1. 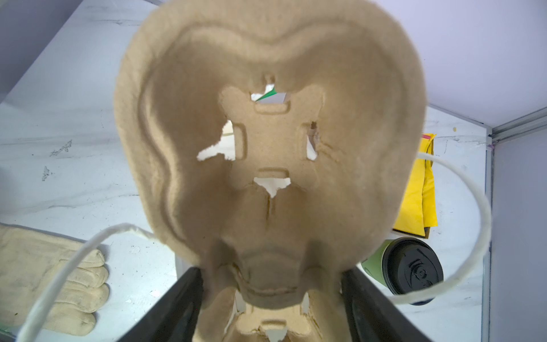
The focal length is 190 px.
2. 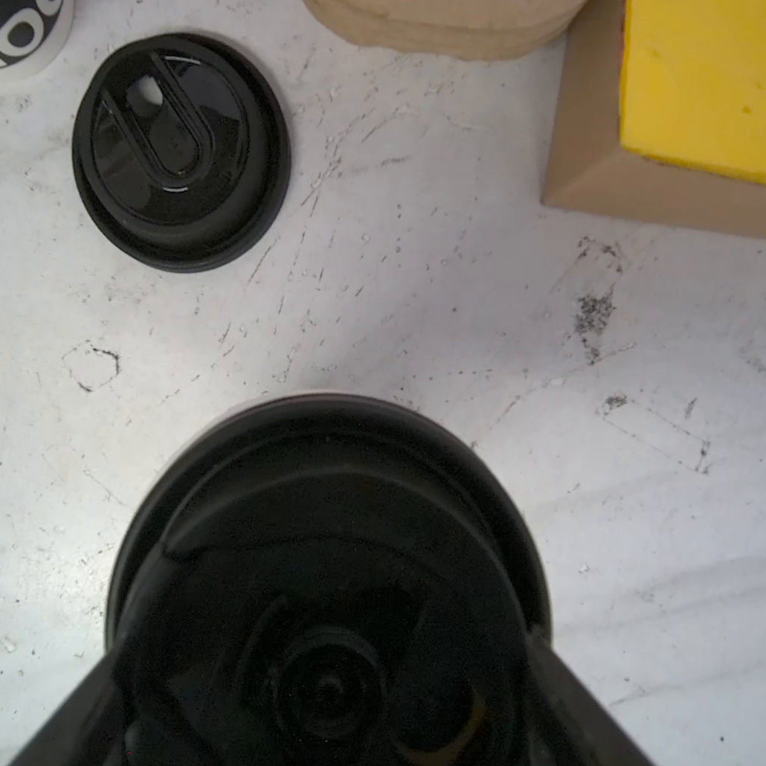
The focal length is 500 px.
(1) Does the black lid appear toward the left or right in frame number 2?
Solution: Left.
